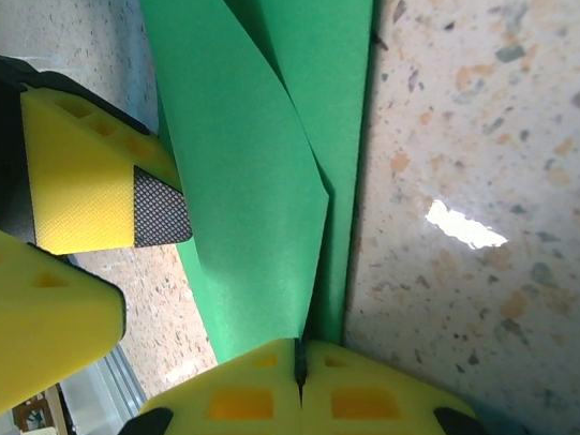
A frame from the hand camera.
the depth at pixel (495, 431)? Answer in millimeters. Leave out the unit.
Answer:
64
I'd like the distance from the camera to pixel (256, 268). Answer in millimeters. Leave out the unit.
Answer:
101
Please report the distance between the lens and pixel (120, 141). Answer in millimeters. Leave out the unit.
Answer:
133
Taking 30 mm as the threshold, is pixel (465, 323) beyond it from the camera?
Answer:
Yes
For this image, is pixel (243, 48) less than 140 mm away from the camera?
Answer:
Yes
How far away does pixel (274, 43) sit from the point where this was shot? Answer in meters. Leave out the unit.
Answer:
0.079
